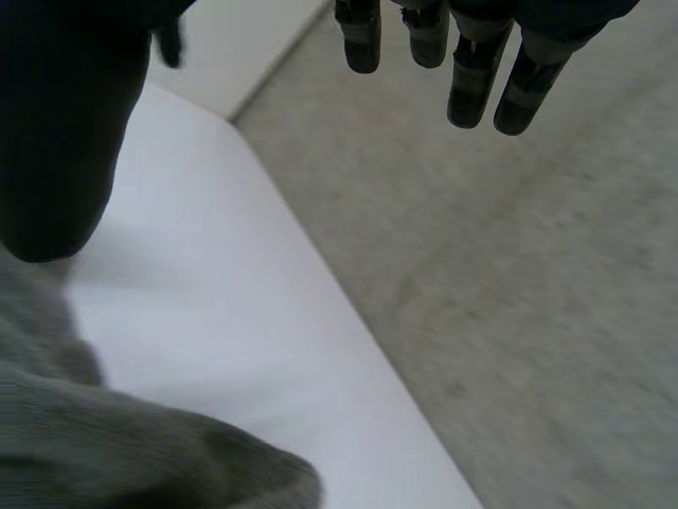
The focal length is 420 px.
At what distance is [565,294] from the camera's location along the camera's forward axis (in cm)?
60.3

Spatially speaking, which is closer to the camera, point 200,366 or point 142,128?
point 200,366

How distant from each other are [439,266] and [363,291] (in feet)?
0.485

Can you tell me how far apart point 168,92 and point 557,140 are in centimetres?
72.6

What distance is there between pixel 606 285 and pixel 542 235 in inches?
4.29

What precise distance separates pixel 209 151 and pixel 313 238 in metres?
0.258

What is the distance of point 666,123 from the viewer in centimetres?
56.5

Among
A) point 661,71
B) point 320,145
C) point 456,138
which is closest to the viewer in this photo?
point 661,71

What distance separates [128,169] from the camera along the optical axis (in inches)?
21.36

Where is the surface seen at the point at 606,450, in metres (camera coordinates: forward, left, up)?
(0.554, -0.363, -0.267)

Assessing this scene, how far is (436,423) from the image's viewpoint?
673 mm

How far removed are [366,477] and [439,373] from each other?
0.250m

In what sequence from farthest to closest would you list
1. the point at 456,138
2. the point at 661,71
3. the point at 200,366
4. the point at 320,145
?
the point at 320,145
the point at 456,138
the point at 661,71
the point at 200,366

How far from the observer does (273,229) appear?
757 mm

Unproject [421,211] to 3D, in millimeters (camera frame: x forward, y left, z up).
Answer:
(737, -151, 70)

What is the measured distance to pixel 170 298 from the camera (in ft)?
1.466

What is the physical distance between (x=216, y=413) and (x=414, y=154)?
21.77 inches

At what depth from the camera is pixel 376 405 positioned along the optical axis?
1.973ft

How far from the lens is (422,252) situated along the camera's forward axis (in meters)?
0.726

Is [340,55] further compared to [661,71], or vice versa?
[340,55]

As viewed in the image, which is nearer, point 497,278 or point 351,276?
point 497,278

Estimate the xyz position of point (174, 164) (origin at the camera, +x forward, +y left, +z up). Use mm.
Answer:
(639, 247, 132)

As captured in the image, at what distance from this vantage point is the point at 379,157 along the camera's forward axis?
795 mm
